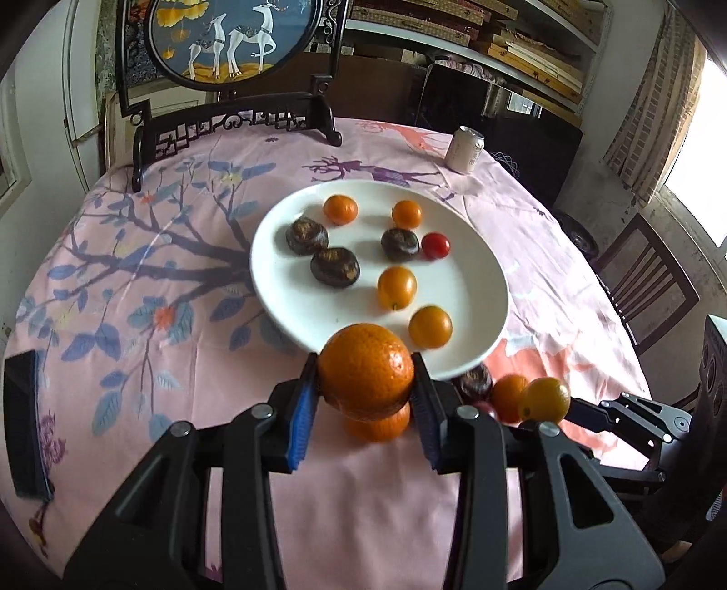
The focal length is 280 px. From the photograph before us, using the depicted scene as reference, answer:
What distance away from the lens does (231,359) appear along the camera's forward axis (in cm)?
19.6

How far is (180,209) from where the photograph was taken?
0.30m

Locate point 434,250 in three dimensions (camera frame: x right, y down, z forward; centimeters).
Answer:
(7.6, -4.0, 29.2)

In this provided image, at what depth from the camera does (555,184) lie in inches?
48.54

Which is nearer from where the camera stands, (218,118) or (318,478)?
(318,478)

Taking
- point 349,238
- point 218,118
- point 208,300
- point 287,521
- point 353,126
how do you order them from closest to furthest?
point 287,521 → point 208,300 → point 349,238 → point 218,118 → point 353,126

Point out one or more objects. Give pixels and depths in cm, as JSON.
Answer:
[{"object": "orange mandarin", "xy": [365, 370], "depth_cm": 9.8}, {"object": "white plate", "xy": [282, 263], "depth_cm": 25.3}]

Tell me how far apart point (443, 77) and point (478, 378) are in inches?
46.50

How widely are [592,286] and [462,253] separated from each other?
0.27m

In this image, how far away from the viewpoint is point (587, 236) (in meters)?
1.16

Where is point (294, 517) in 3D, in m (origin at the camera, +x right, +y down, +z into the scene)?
(-0.045, 0.151, 0.133)

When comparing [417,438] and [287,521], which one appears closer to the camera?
[287,521]

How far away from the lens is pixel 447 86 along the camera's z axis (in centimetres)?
90.4

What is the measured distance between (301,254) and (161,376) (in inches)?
6.78

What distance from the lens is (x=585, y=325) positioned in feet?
0.96

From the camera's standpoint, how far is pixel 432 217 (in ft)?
1.10

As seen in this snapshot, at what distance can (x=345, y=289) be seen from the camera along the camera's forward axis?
25.4 centimetres

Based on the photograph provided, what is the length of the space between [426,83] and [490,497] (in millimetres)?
1254
